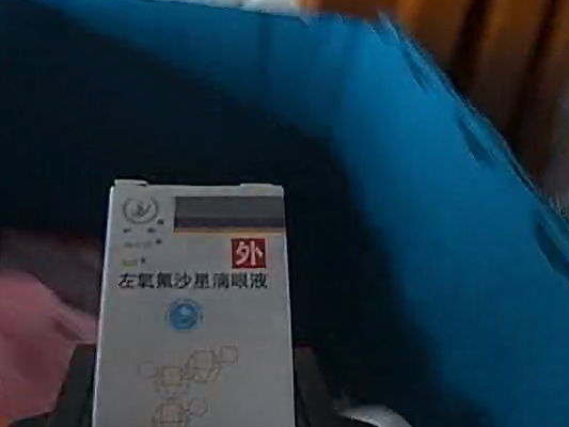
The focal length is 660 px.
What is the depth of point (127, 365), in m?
0.100
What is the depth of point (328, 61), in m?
0.581
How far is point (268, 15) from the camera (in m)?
0.558
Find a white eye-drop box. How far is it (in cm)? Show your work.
Location: (190, 363)
Edges: (96, 368), (294, 368)
Size in the image = 294 - 96 = 198 px
Real size ≈ 3.1 cm
Depth = focal length · real size / size in the image = 660 · 3.1 / 198 = 10.3 cm
